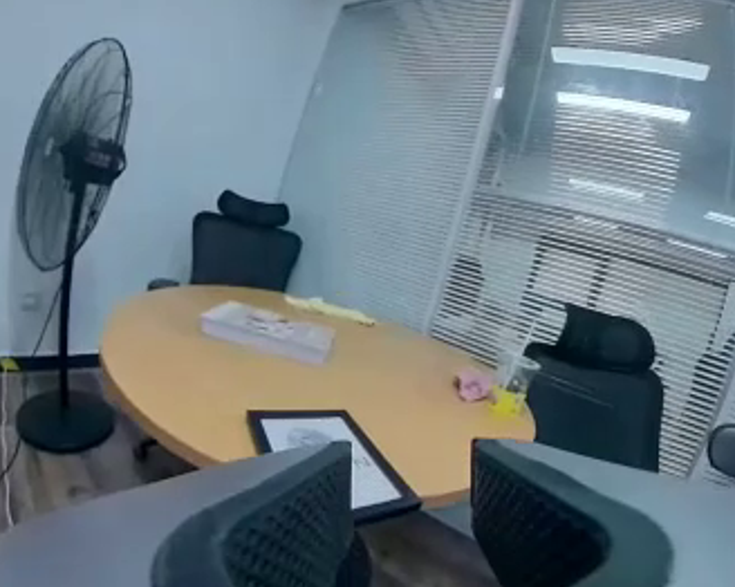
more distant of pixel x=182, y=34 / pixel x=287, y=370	pixel x=182, y=34
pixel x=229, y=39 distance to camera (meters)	1.5
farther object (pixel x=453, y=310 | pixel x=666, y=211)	pixel x=453, y=310
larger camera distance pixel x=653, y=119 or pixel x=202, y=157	pixel x=202, y=157
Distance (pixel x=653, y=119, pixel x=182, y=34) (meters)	2.1
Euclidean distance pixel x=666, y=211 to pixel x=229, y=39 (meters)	2.1
